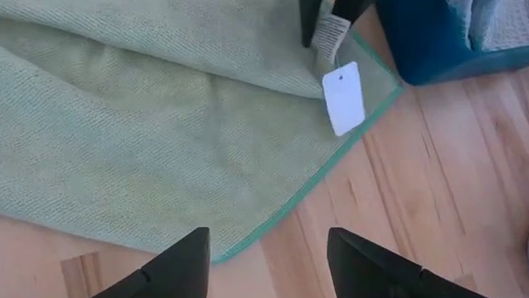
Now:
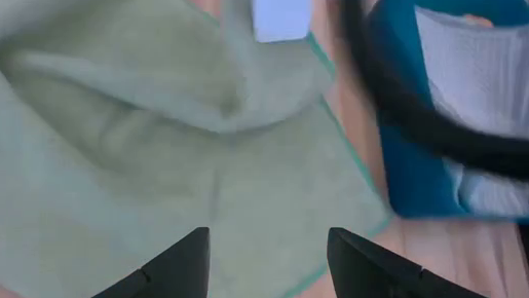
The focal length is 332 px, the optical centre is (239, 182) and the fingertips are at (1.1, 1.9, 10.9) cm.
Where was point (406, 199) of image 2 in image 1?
[415, 65]
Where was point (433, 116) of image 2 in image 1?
out of view
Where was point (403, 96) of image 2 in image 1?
out of view
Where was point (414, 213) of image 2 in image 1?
[425, 77]
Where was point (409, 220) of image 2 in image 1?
[422, 87]
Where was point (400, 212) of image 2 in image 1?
[411, 81]
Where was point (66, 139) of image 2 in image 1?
[52, 77]
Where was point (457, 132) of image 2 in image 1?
out of view
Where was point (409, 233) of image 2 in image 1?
[425, 102]
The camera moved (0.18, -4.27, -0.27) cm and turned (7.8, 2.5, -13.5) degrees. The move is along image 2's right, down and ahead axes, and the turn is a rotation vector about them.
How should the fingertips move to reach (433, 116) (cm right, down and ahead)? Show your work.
In image 1: out of view, so can't triangulate
Depth ~ 28.4 cm
Right of the camera ~ 16.8 cm
Down from the camera ~ -5.7 cm
From the fingertips = (right, down, depth) - fingertips = (16.8, -5.7, 28.4) - (1.1, 1.9, 10.9) = (15.7, -7.6, 17.5) cm
Between the fingers? no
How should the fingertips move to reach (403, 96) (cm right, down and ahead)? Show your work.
In image 1: out of view, so can't triangulate
Depth ~ 31.3 cm
Right of the camera ~ 15.5 cm
Down from the camera ~ -8.3 cm
From the fingertips = (right, down, depth) - fingertips = (15.5, -8.3, 31.3) - (1.1, 1.9, 10.9) = (14.4, -10.2, 20.4) cm
Between the fingers? no
